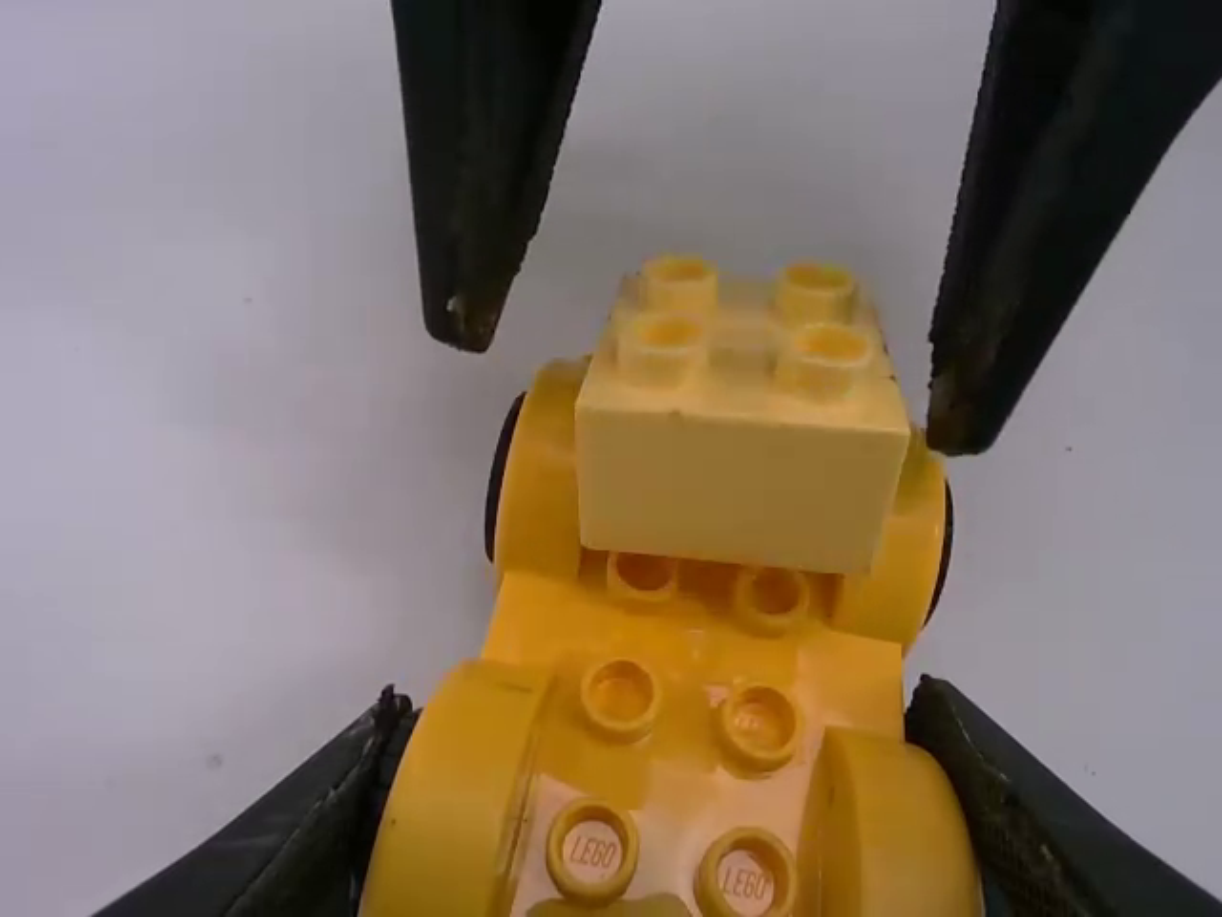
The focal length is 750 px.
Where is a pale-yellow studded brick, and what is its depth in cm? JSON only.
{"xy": [739, 470], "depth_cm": 7.8}
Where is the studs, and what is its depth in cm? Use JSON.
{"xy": [594, 851], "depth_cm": 7.7}
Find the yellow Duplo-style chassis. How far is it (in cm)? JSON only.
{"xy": [728, 660], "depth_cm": 9.1}
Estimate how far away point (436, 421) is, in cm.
13.4
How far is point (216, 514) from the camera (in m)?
0.12
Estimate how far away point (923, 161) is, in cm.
19.5
